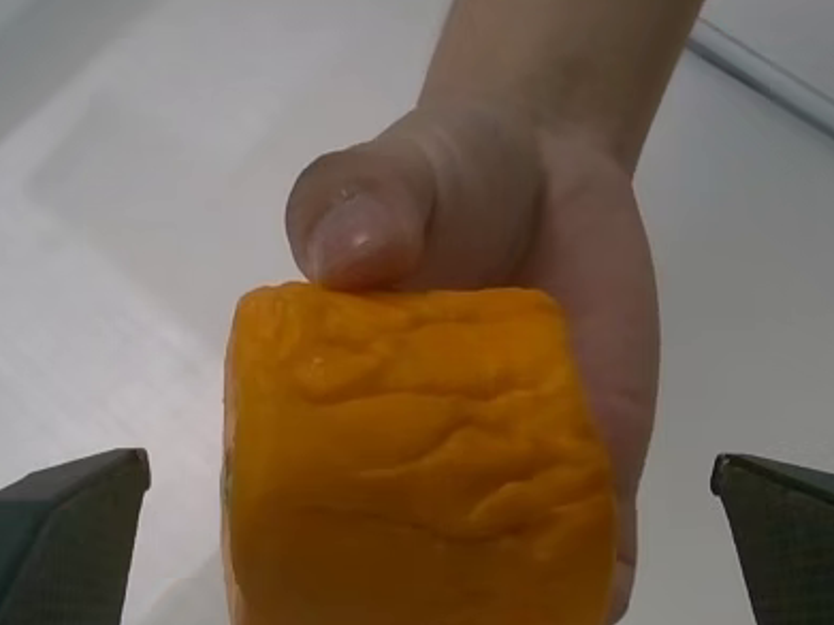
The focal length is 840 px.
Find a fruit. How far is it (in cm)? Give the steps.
Position in the image: (410, 483)
Opposite edges: (222, 494), (615, 494)
Apparent size = 615 - 222 = 393 px
Actual size ≈ 4.9 cm
Depth = focal length × actual size / apparent size = 840 × 4.9 / 393 = 10.5 cm
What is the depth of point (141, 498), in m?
0.10
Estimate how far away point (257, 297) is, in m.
0.12
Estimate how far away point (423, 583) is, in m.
0.10
